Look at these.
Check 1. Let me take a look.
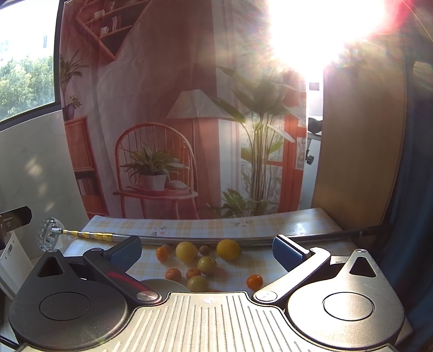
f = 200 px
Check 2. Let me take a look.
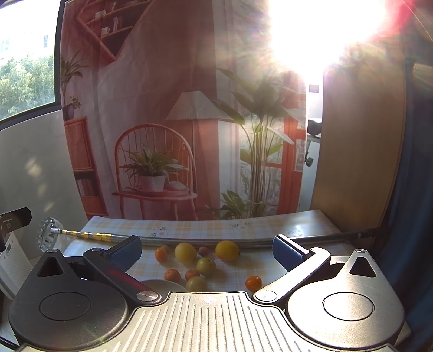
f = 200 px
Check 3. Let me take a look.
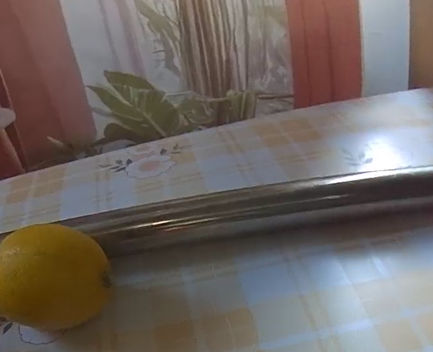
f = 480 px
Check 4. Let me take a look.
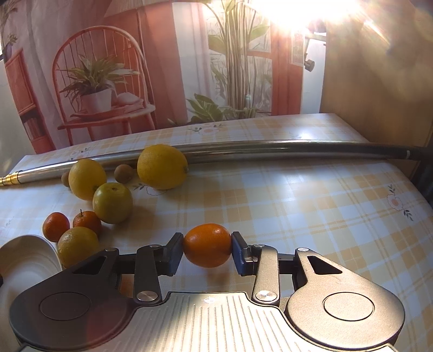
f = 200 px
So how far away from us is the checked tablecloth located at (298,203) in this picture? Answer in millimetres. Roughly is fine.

216 millimeters

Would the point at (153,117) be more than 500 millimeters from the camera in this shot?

yes

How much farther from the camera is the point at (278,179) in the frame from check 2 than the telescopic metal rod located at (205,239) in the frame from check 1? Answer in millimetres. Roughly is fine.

315 millimeters

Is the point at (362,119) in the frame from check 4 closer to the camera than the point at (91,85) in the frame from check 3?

yes

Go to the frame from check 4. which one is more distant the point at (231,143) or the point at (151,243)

the point at (231,143)

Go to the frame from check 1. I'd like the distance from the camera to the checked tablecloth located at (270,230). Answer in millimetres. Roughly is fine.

635 millimeters

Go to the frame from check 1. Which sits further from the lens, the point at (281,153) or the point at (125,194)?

the point at (125,194)

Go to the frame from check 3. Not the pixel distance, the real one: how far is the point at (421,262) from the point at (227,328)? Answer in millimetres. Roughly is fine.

119 millimeters

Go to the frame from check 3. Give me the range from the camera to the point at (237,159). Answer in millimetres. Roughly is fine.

376 millimeters

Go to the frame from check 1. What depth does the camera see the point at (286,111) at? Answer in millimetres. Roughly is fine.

763 millimeters

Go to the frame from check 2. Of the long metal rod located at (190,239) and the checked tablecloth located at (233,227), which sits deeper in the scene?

the checked tablecloth

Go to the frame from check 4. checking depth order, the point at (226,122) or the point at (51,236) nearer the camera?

the point at (51,236)

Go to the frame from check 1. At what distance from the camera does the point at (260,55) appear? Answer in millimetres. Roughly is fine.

676 millimeters

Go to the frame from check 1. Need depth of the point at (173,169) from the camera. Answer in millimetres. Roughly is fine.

947 millimeters

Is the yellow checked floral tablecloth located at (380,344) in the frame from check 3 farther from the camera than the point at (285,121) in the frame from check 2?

no

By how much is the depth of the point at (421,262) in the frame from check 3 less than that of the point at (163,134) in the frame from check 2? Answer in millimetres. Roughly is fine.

620 millimeters

